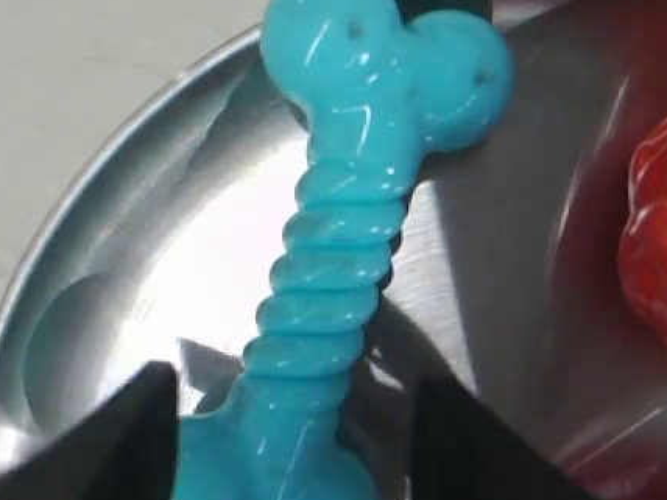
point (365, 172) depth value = 6 inches
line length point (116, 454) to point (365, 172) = 4 inches
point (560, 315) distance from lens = 8 inches
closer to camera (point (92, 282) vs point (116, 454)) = point (116, 454)
